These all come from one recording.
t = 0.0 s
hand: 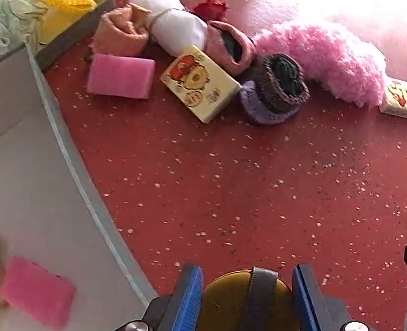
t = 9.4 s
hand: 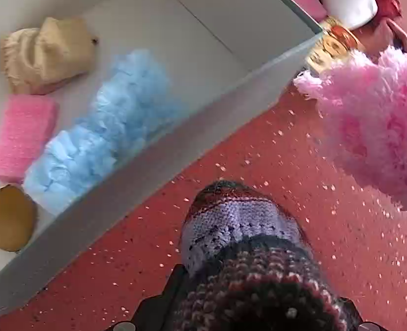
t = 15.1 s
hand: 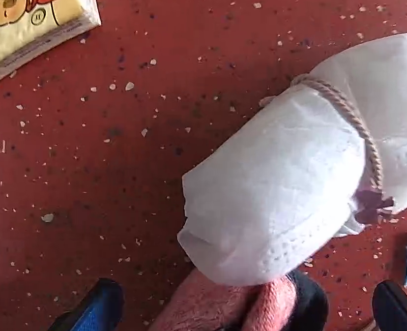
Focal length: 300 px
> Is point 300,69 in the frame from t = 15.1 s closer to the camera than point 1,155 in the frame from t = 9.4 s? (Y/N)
Y
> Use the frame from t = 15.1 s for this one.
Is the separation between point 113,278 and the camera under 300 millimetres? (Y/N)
Y
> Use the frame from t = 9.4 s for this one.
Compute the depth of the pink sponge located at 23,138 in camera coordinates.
238 millimetres
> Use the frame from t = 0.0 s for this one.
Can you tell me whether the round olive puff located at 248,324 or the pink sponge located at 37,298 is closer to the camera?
The round olive puff
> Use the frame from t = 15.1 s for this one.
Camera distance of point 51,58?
140 millimetres
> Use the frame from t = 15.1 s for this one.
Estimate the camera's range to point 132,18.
139 millimetres
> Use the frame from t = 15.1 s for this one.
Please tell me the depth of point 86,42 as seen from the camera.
140 millimetres
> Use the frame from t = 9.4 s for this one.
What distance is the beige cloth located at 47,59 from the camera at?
229 millimetres
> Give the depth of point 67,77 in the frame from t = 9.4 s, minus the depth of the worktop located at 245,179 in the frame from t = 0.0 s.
-49 millimetres
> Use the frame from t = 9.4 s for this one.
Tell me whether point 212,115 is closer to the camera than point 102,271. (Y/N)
Y
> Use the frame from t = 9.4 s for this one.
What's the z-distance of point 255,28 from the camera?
233 millimetres
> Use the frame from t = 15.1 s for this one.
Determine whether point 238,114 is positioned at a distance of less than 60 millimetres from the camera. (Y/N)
N
